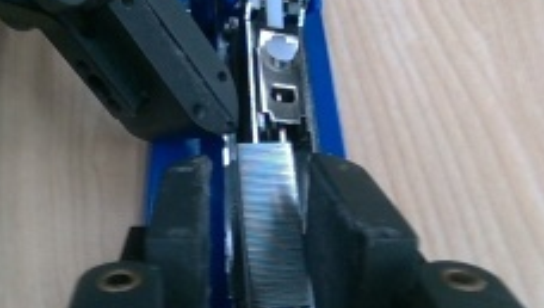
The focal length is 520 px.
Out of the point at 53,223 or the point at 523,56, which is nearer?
the point at 53,223

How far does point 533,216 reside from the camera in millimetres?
175

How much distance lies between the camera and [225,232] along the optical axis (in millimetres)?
99

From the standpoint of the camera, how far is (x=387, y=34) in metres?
0.185

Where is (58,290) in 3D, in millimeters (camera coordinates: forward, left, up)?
(118, 51, -33)

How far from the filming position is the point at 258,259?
0.093 meters

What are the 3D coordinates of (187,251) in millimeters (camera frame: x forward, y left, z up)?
(68, 11, -13)

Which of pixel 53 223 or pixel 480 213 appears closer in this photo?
pixel 53 223

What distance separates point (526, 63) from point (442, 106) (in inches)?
1.80

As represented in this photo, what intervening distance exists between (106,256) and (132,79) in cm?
4.8

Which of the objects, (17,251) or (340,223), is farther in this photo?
(17,251)

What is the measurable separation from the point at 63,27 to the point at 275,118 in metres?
0.049

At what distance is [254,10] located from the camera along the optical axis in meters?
0.131

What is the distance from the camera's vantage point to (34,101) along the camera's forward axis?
0.134m

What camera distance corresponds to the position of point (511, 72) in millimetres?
197

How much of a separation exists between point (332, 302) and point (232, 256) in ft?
0.082

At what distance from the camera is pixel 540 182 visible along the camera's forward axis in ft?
0.596

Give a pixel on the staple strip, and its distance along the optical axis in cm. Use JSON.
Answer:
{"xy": [270, 230], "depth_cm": 9.5}
